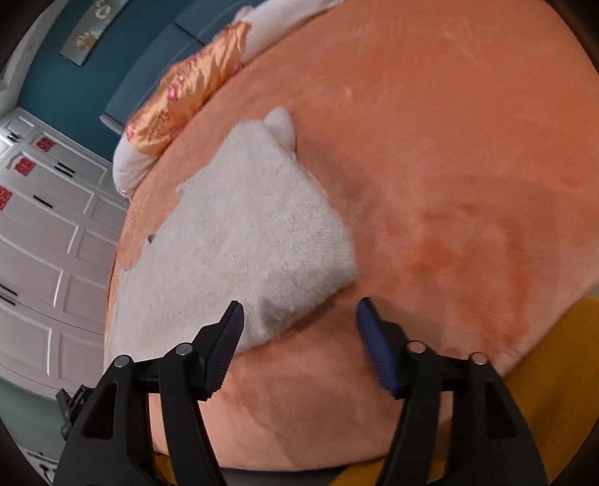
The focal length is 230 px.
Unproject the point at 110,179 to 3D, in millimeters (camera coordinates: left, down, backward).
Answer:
(1726, -586, -1517)

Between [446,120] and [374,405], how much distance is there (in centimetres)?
18.6

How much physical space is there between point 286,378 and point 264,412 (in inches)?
1.38

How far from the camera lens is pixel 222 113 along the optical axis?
47.9cm

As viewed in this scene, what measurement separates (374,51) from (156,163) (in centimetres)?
104.1

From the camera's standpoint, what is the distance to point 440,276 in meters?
0.097

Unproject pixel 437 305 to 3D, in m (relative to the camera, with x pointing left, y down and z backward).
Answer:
(-0.066, 0.030, -0.093)

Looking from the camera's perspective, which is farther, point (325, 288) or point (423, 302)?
point (325, 288)

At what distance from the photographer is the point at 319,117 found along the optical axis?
21.5cm

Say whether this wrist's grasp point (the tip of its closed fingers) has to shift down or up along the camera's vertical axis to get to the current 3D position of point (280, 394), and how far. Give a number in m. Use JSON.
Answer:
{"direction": "down", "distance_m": 0.064}

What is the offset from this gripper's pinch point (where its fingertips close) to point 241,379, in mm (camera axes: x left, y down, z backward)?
(45, 68, -22)

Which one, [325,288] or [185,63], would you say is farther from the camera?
[185,63]

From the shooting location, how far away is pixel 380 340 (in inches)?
3.16

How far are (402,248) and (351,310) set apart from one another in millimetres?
44

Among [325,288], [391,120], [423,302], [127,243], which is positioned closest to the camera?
[423,302]

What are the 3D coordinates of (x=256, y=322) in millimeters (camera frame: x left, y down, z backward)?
(27, 50, -138)

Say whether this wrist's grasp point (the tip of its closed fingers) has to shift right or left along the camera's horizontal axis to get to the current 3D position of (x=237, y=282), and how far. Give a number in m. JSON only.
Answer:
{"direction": "left", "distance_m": 0.045}

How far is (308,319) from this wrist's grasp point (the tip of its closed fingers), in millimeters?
14

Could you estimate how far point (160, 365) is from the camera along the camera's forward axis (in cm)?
6.0

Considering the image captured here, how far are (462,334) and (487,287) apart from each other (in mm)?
25

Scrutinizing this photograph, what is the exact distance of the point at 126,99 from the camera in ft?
3.718

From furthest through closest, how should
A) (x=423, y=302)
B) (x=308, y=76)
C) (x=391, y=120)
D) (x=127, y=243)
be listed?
(x=127, y=243), (x=308, y=76), (x=391, y=120), (x=423, y=302)

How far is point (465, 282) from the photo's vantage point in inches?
3.47

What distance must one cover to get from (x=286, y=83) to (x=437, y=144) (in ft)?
1.001

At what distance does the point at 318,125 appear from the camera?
0.211 metres

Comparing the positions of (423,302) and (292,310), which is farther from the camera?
(292,310)

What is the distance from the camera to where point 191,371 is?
6.5cm
